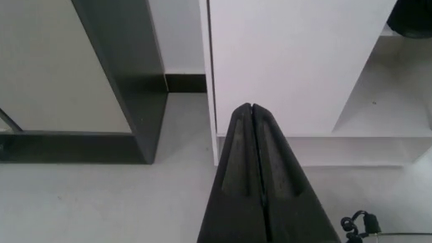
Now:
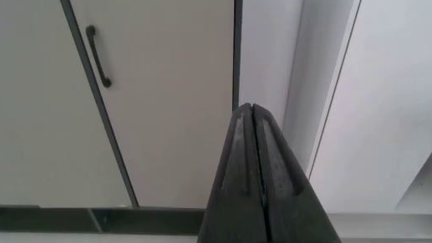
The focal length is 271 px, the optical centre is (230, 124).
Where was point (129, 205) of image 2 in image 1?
[9, 129]
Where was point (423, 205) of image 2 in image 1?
[368, 126]
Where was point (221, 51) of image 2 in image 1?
out of view
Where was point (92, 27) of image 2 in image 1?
out of view
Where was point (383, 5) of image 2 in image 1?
out of view
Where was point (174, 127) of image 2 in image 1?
[2, 21]
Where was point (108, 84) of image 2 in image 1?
out of view
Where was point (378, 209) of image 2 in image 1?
[311, 131]
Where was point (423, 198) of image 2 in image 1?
[370, 118]
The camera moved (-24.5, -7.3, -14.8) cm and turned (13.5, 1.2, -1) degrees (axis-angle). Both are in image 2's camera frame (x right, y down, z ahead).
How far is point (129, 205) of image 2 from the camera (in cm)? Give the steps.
In image 1: (9, 129)
Lens distortion: too large to triangulate
Depth by eye ≈ 72.1 cm
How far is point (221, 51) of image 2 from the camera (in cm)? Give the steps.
In image 1: out of view, so can't triangulate
Depth by eye ≈ 48.7 cm
